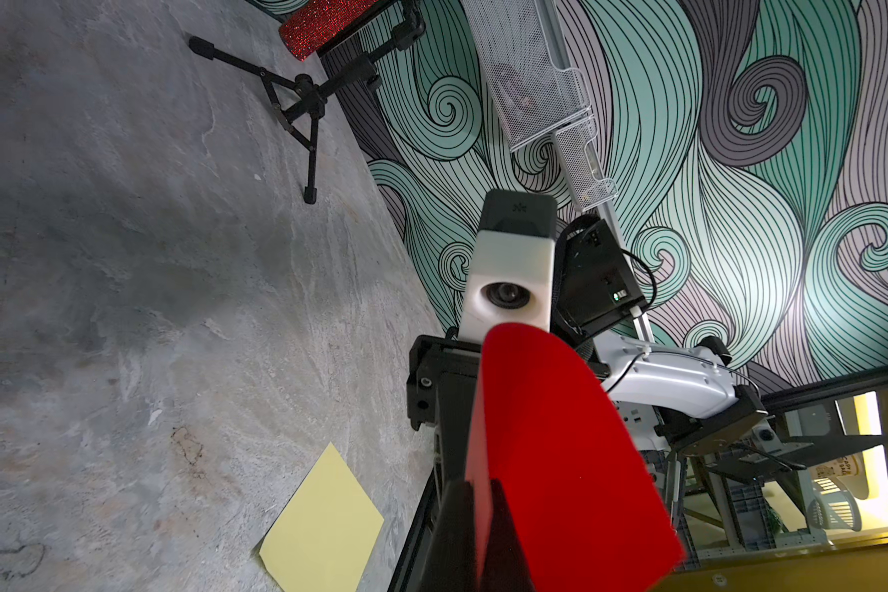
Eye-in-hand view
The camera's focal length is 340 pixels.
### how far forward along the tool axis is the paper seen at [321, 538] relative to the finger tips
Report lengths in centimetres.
13.5 centimetres

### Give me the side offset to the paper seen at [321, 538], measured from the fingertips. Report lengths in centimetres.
Left: 14.9 centimetres

